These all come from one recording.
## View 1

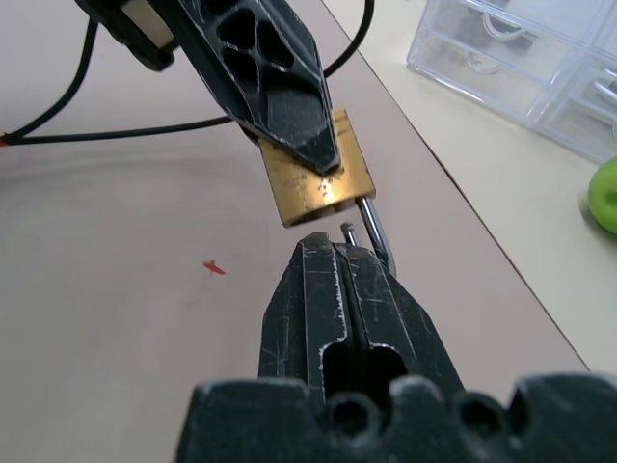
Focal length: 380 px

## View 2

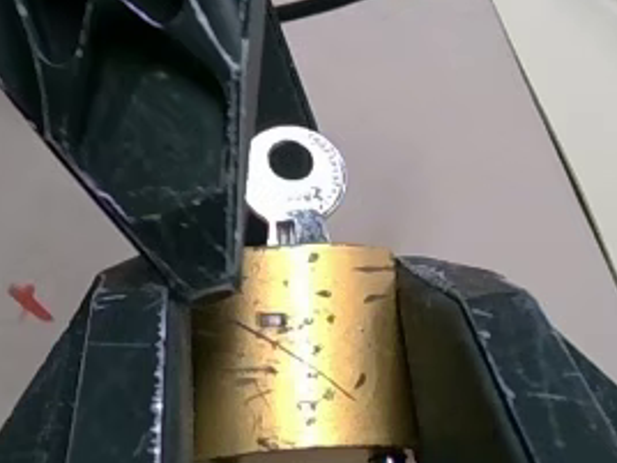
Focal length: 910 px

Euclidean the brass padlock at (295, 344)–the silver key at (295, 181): 23 mm
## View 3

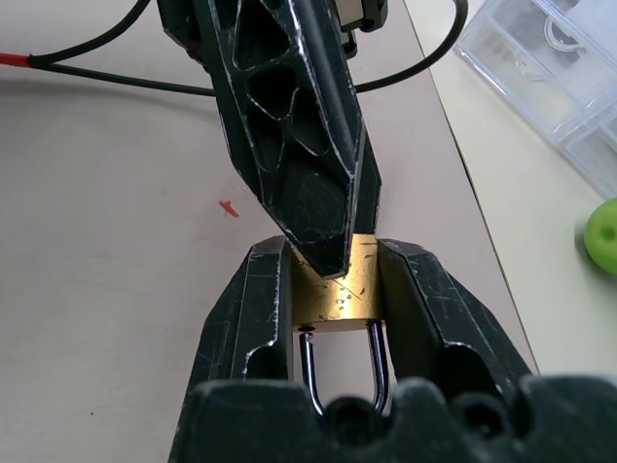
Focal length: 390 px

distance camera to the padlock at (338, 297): 91 mm
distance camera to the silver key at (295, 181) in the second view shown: 108 mm
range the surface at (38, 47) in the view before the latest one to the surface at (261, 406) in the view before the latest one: 40 mm
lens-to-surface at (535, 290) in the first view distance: 272 mm
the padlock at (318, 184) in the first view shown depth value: 97 mm
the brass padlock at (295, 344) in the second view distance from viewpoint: 93 mm
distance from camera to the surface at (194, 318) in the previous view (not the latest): 92 mm
